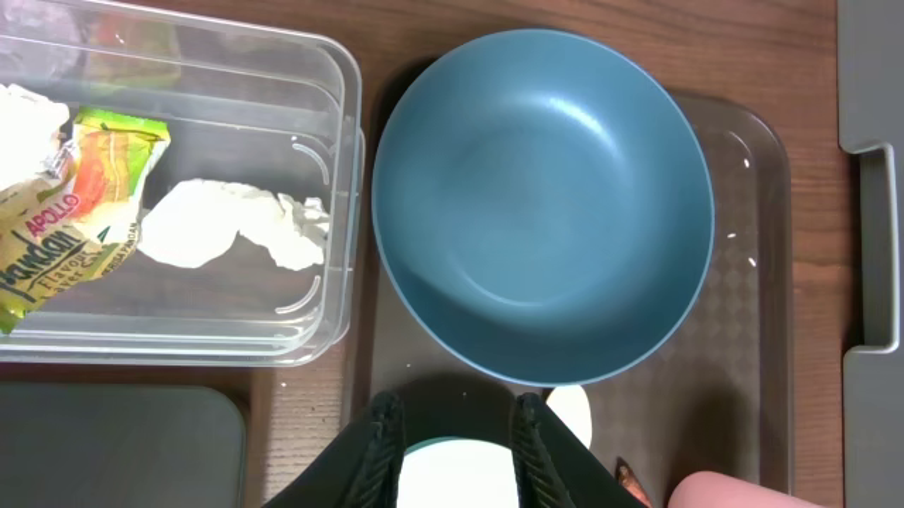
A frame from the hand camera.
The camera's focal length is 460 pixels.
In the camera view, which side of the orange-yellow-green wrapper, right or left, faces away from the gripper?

Left

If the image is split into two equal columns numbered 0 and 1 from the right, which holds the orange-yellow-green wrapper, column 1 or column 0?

Column 1

